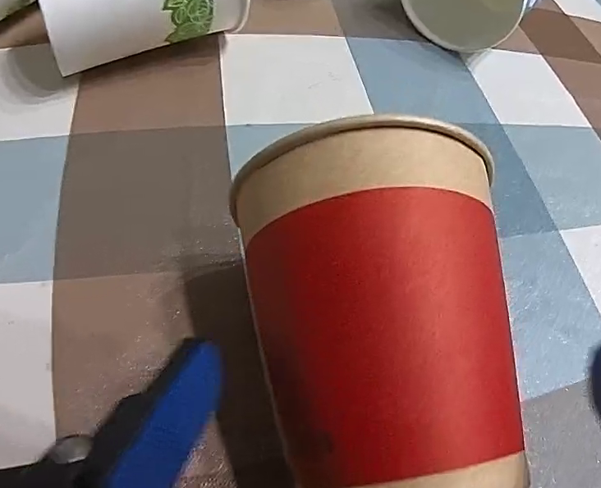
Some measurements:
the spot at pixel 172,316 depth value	0.146 meters
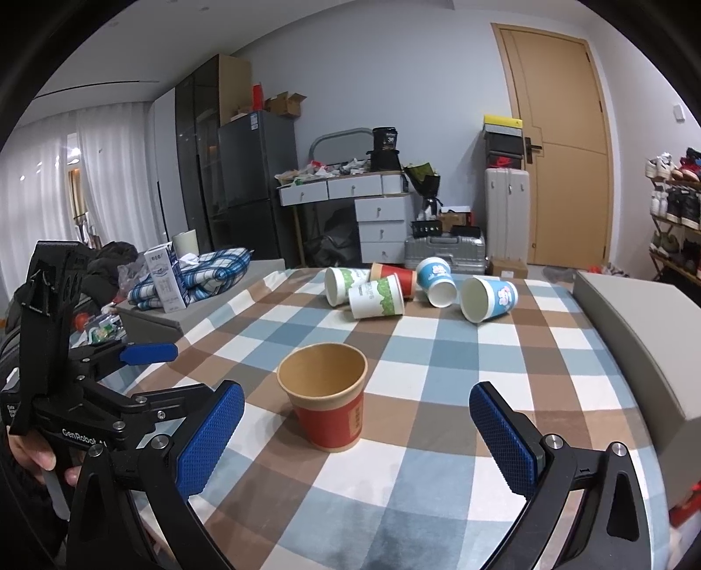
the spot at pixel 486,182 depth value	1.391 meters
